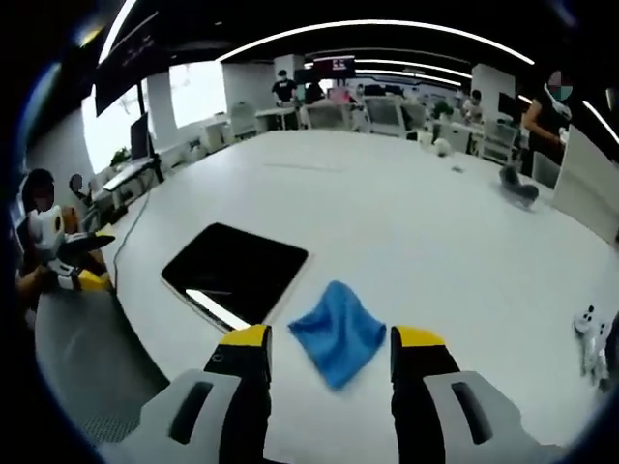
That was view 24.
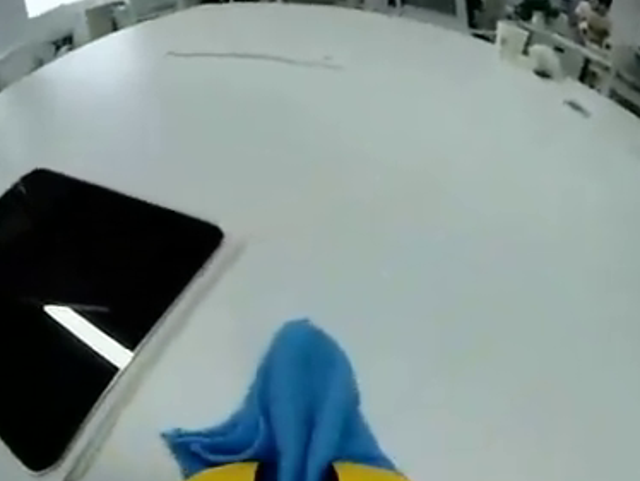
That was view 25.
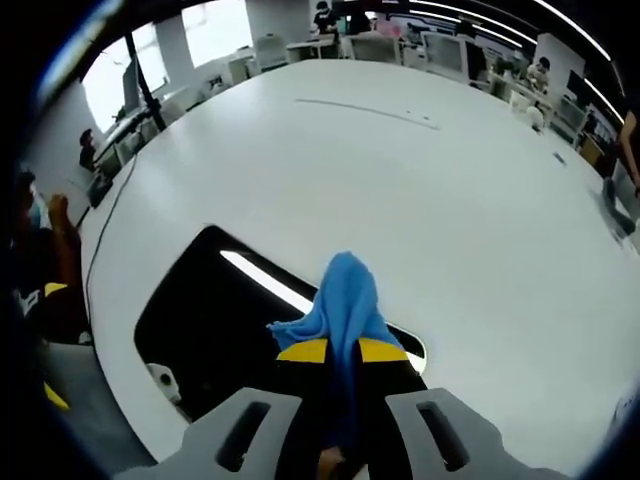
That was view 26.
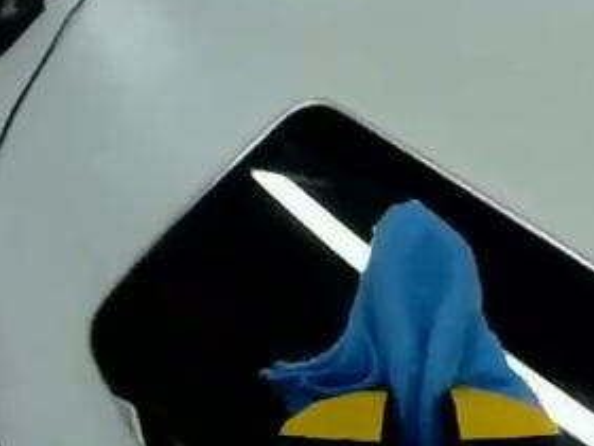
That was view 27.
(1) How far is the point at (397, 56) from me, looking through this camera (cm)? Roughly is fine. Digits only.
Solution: 20
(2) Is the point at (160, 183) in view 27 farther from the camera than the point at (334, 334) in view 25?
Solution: Yes
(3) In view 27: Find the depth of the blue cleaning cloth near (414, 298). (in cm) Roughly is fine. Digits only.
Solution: 11
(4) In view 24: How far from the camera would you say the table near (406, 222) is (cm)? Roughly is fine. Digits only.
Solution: 34
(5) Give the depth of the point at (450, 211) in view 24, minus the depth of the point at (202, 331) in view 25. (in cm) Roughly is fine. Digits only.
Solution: 23
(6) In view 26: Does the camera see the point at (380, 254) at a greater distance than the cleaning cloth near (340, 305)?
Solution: Yes
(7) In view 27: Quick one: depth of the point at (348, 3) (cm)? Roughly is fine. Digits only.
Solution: 24
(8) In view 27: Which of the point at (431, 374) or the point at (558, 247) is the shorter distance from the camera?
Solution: point at (431, 374)
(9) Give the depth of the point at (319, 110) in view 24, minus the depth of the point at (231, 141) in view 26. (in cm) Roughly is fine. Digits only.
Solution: 150
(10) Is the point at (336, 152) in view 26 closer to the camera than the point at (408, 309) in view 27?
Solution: No
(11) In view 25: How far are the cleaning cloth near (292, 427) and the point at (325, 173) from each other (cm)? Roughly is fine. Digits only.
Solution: 17
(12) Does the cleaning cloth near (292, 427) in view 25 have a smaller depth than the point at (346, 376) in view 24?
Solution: Yes
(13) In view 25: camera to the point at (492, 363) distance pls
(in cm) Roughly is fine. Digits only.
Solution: 14
